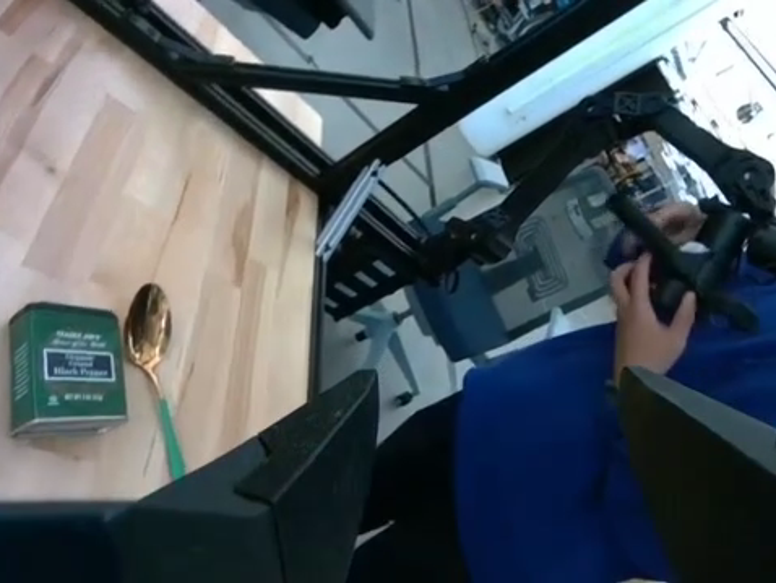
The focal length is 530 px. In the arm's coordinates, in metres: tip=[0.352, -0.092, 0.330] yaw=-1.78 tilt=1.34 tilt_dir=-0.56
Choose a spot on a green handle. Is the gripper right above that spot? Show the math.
Green handle: pixel (176, 462)
Going straight down, the gripper lands: left of the picture
Error right in the picture ≈ 0.101 m
Error up in the picture ≈ 0.139 m
Picture right, in the arm's axes = (cos(yaw), sin(yaw)) = (cos(-1.78), sin(-1.78)) = (-0.208, -0.978)
Picture up, in the arm's axes = (-sin(yaw), cos(yaw)) = (0.978, -0.208)
Move = error right × picture right + error up × picture up = 0.101 × (-0.208, -0.978) + 0.139 × (0.978, -0.208) = (0.115, -0.128) m
Goal = tip + move = (0.352, -0.092) + (0.115, -0.128) = (0.467, -0.220) m
Length of the move = √(0.115² + (-0.128)²) = 0.172 m
Lined up (within 0.02 m)? 0.172 ≥ 0.02, so no
